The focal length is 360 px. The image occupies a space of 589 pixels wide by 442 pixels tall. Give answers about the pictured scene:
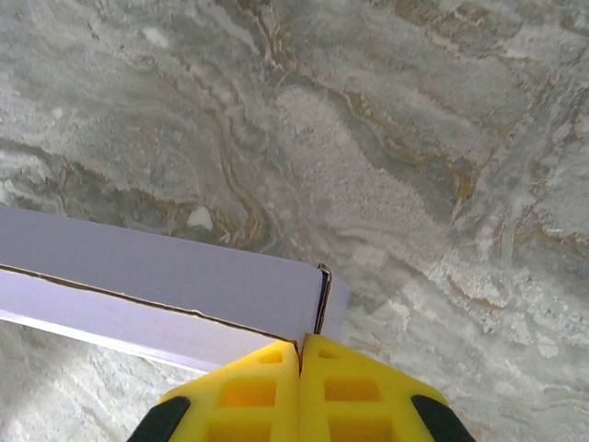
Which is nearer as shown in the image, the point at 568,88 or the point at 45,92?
the point at 568,88

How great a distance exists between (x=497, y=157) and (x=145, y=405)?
314mm

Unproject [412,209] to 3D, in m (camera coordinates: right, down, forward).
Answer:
(0.084, -0.009, 0.259)

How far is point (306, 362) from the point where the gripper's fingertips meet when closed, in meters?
0.017

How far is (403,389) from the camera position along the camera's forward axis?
0.065 meters

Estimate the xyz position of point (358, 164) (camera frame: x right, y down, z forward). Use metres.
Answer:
(0.047, -0.043, 0.272)

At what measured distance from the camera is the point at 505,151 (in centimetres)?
25.6

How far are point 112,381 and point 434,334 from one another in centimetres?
23.9

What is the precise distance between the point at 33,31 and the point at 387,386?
455 mm

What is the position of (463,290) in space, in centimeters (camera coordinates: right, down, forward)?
(11.4, 4.7, 24.3)

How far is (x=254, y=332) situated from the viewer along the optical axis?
10.0 centimetres

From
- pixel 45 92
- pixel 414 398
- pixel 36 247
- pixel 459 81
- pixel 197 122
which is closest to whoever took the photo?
pixel 414 398

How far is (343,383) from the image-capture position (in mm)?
72

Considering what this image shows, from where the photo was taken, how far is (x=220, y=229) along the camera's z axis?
280 millimetres

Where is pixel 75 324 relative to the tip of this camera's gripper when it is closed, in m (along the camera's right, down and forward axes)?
(-0.078, 0.000, 0.030)

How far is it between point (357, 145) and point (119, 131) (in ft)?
0.679

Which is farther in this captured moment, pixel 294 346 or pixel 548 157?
pixel 548 157

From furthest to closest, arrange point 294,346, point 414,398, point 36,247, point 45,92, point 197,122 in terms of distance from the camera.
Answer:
1. point 45,92
2. point 197,122
3. point 36,247
4. point 294,346
5. point 414,398

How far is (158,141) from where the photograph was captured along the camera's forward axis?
30.5 centimetres

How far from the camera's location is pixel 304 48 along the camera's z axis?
0.984ft

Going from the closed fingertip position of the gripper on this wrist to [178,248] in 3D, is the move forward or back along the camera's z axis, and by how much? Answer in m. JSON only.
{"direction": "forward", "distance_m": 0.032}

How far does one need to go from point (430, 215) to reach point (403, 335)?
86 mm

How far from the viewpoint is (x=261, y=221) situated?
276 mm

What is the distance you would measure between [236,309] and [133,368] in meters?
0.213

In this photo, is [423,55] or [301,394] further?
[423,55]

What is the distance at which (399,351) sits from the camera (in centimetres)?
24.2

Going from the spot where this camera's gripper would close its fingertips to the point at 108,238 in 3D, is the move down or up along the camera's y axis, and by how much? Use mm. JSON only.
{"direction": "up", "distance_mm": 29}
